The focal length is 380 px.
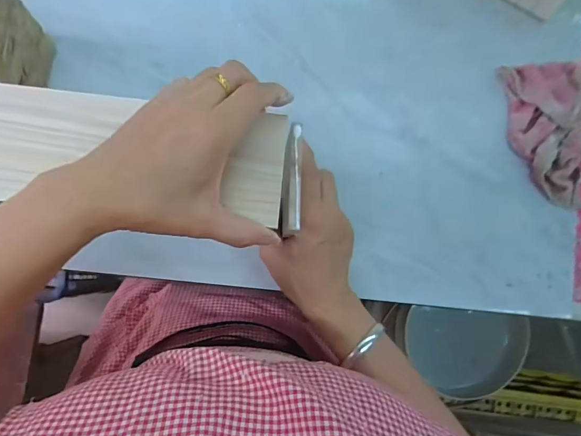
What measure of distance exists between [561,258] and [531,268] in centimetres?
3.8

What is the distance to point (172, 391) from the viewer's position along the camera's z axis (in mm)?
191

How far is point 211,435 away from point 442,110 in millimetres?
404

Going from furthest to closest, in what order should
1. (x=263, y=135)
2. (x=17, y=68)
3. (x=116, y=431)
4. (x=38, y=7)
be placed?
(x=38, y=7)
(x=17, y=68)
(x=263, y=135)
(x=116, y=431)

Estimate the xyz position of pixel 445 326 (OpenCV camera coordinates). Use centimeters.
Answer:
(32.5, 22.8, 78.7)

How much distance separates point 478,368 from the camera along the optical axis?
0.76m

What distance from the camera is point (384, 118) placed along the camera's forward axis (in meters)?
0.44

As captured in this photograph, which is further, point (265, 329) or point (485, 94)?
point (485, 94)

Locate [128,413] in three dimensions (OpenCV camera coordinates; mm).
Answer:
(-79, 95, 178)

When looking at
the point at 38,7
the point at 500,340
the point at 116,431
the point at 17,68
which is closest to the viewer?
the point at 116,431

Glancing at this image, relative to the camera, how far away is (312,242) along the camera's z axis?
0.34 metres

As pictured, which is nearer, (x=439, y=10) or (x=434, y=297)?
(x=434, y=297)

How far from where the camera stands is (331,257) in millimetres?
347

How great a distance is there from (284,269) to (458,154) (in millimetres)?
247

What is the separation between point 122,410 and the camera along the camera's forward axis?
0.18 metres

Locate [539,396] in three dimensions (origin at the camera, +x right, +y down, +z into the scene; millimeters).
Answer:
(541, 389, 800)

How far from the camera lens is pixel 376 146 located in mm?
434

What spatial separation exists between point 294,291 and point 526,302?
0.27 m

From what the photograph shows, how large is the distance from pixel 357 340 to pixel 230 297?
0.546 feet

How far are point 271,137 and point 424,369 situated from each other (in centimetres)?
72.5

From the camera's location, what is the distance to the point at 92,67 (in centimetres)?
42.4

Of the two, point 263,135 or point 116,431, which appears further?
point 263,135

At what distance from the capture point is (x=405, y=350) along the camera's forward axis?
71.9 centimetres
